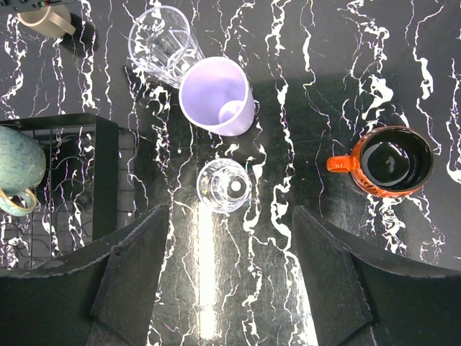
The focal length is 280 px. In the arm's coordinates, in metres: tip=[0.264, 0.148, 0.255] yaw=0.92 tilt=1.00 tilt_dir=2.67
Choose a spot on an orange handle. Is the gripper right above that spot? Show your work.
Orange handle: at (341, 163)
Where the gripper would land: (280, 208)
Offset right in the picture ≈ 0.074 m
Offset up in the picture ≈ 0.049 m
Picture right, in the arm's axes = (cos(yaw), sin(yaw)) = (cos(0.92), sin(0.92)) = (0.606, 0.796)
Picture up, in the arm's axes = (-sin(yaw), cos(yaw)) = (-0.796, 0.606)
Move = offset right * picture right + offset up * picture up = 0.074 * (0.606, 0.796) + 0.049 * (-0.796, 0.606) = (0.006, 0.089) m
Goal = tip + move = (0.264, 0.148) + (0.006, 0.089) = (0.270, 0.237) m
Length of the move = sqrt(0.006^2 + 0.089^2) = 0.089 m
Lined up (within 0.02 m)? 0.089 >= 0.02, so no
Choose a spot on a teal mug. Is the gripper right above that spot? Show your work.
Teal mug: at (18, 173)
Where the gripper would land: (280, 208)
Offset right in the picture ≈ -0.362 m
Offset up in the picture ≈ 0.053 m
Picture right, in the arm's axes = (cos(yaw), sin(yaw)) = (cos(0.92), sin(0.92)) = (0.606, 0.796)
Picture up, in the arm's axes = (-sin(yaw), cos(yaw)) = (-0.796, 0.606)
Move = offset right * picture right + offset up * picture up = -0.362 * (0.606, 0.796) + 0.053 * (-0.796, 0.606) = (-0.262, -0.256) m
Goal = tip + move = (0.264, 0.148) + (-0.262, -0.256) = (0.002, -0.108) m
Length of the move = sqrt((-0.262)^2 + (-0.256)^2) = 0.366 m
Lined up (within 0.02 m)? 0.366 >= 0.02, so no
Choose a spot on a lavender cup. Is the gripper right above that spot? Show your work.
Lavender cup: at (216, 94)
Where the gripper would land: (280, 208)
Offset right in the picture ≈ -0.075 m
Offset up in the picture ≈ 0.151 m
Picture right, in the arm's axes = (cos(yaw), sin(yaw)) = (cos(0.92), sin(0.92)) = (0.606, 0.796)
Picture up, in the arm's axes = (-sin(yaw), cos(yaw)) = (-0.796, 0.606)
Move = offset right * picture right + offset up * picture up = -0.075 * (0.606, 0.796) + 0.151 * (-0.796, 0.606) = (-0.166, 0.032) m
Goal = tip + move = (0.264, 0.148) + (-0.166, 0.032) = (0.098, 0.180) m
Length of the move = sqrt((-0.166)^2 + 0.032^2) = 0.169 m
Lined up (within 0.02 m)? 0.169 >= 0.02, so no
